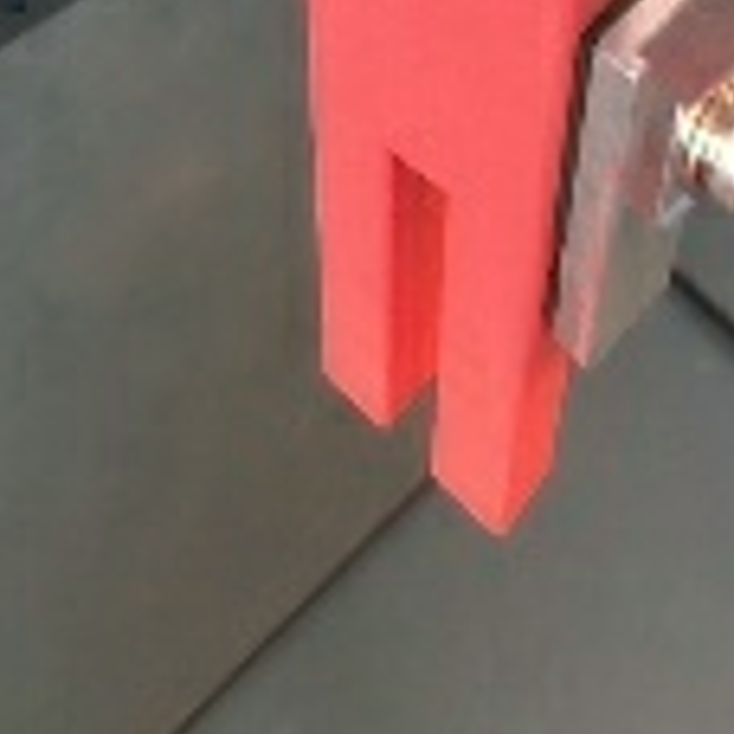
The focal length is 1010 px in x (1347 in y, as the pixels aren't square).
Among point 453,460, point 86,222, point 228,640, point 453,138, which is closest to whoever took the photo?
point 453,138

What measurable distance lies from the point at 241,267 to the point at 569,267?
0.307 metres

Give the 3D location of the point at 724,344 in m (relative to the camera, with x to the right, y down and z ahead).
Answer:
(0.186, -0.009, 0.514)

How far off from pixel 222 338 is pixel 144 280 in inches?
1.44

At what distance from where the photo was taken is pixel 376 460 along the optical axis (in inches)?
18.06

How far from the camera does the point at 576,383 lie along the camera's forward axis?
50.4 centimetres

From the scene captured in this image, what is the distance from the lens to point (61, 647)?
39.3cm

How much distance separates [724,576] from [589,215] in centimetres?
36.6

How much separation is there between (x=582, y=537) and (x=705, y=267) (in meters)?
0.136

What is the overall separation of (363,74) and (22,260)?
0.927 feet

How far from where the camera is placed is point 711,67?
4.19 inches

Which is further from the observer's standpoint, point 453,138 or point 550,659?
point 550,659

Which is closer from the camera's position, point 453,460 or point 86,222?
point 453,460

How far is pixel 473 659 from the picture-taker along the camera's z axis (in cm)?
43.4

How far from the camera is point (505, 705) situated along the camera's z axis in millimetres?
424

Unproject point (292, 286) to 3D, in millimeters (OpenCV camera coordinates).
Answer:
(-31, -26, 436)

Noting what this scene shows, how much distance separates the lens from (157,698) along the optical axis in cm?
41.2

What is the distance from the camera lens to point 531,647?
43.6 centimetres

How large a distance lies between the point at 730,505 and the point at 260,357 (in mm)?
226

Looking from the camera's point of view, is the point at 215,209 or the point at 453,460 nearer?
the point at 453,460

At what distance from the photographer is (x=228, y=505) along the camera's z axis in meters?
0.425

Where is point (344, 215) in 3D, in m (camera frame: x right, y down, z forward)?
(-0.003, -0.017, 0.152)

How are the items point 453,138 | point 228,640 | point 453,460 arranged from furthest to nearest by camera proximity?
point 228,640
point 453,460
point 453,138
